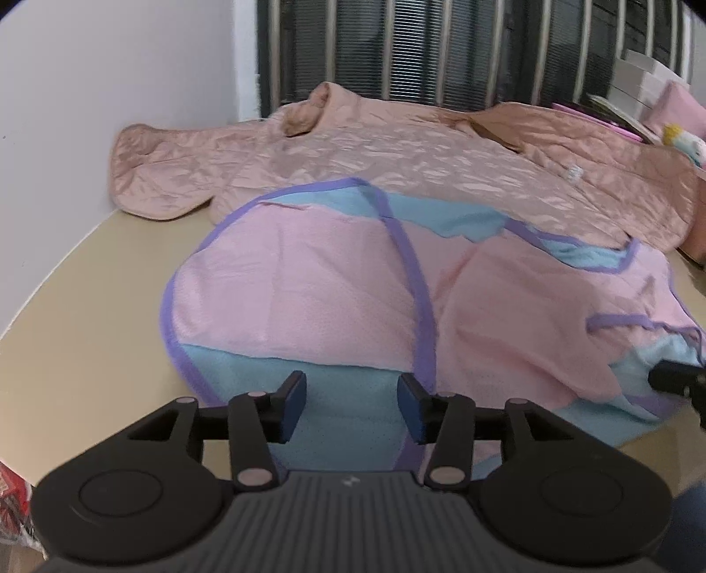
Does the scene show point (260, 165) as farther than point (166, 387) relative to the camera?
Yes

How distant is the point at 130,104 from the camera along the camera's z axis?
1.115 feet

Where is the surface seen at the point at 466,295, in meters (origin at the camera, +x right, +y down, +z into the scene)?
(0.079, -0.004, 0.220)

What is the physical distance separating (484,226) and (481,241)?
0.02 meters

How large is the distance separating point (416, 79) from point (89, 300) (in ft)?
2.67

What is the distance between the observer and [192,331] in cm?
19.3

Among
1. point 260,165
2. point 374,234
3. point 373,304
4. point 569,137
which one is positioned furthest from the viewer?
point 569,137

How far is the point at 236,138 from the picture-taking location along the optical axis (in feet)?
1.75

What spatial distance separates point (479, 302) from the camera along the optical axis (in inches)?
8.49

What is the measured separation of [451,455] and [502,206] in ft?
1.14

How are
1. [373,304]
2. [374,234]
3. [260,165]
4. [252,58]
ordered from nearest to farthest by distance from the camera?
[373,304] → [374,234] → [260,165] → [252,58]

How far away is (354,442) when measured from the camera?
0.14 metres

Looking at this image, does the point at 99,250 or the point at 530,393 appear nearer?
the point at 530,393

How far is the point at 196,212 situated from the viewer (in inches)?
12.94

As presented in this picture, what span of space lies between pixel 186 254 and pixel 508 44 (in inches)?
37.32

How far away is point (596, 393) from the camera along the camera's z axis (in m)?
0.15

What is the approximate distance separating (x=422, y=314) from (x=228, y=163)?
1.231ft

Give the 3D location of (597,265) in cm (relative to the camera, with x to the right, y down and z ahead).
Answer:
(24.3, -3.5, 25.9)

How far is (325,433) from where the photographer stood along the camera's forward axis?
5.85 inches

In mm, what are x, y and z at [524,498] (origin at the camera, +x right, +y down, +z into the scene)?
(34, 39, 50)

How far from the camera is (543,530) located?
0.133ft

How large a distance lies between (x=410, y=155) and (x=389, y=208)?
0.732ft

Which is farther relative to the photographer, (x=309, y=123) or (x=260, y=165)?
(x=309, y=123)
